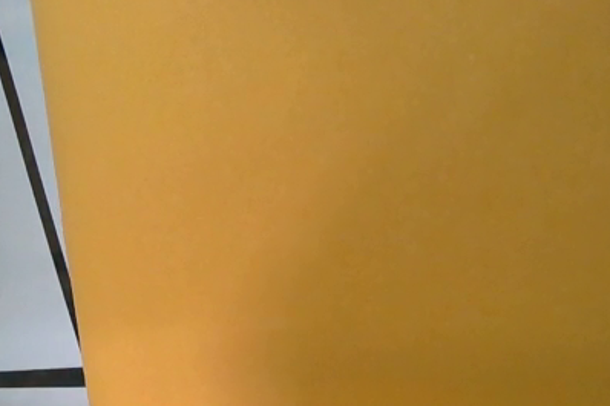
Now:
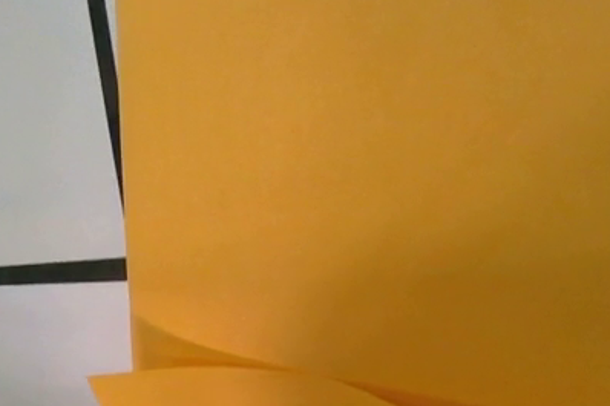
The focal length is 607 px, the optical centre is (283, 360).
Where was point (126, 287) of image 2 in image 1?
[95, 389]
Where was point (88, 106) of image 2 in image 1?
[45, 242]
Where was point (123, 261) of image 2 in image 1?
[89, 368]
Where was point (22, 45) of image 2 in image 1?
out of view
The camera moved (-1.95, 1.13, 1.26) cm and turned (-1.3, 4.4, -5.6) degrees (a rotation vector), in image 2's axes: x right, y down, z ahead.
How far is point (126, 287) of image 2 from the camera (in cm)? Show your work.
Match in image 1: (95, 389)
Lens distortion: small
Corrected for the turn = (95, 389) rotated by (1.3, -4.4, 5.6) degrees = (41, 355)
Shift in x = 41 − 126 = -85 px
Pixels from centre = 41 − 283 = -242 px
Depth = (focal length × move right − pixels from centre × move ahead) / shift = (607 × (-1.95) − (-242) × 1.26) / (-85) = (-1183.65 − (-304.92)) / (-85) = -878.73 / (-85) = 10.3 cm
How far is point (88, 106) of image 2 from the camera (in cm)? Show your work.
Match in image 1: (45, 242)
Lens distortion: small
Corrected for the turn = (45, 242) rotated by (1.3, -4.4, 5.6) degrees = (2, 198)
Shift in y = 198 − 106 = 92 px
Pixels from centre = 198 − 360 = -162 px
Depth = (focal length × move down − pixels from centre × move ahead) / shift = (607 × 1.13 − (-162) × 1.26) / 92 = (685.91 − (-204.12)) / 92 = 890.03 / 92 = 9.7 cm
